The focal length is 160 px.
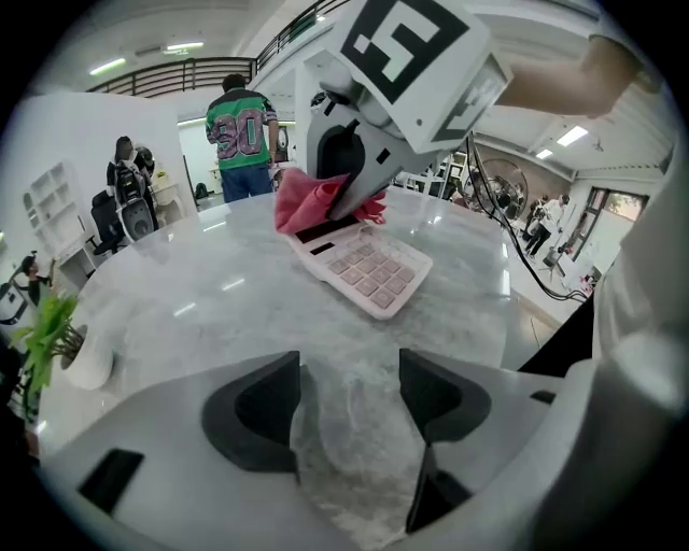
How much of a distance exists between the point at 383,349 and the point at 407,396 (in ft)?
0.144

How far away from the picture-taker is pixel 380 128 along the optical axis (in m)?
0.087

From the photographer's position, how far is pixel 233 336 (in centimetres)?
11.2

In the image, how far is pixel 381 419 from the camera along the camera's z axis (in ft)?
0.254

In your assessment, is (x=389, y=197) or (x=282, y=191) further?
(x=389, y=197)

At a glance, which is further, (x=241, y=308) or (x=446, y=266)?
(x=446, y=266)

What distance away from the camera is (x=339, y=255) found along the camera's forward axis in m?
0.166

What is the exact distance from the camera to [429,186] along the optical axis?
138.9cm

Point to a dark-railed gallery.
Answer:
(183, 76)

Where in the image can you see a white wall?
[81,139]

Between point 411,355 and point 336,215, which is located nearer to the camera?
point 411,355

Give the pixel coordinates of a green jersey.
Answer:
(241,135)

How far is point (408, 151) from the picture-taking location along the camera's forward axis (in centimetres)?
8.9

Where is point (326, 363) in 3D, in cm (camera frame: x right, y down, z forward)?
(-1.5, 6.3, 10.5)

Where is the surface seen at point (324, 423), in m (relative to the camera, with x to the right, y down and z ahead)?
(-0.014, 0.088, 0.075)

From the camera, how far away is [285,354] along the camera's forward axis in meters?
0.082

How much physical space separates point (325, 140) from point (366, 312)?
0.159m

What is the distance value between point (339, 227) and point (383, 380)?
171 millimetres

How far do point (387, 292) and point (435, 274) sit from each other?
9.2 centimetres

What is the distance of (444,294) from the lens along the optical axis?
164 mm
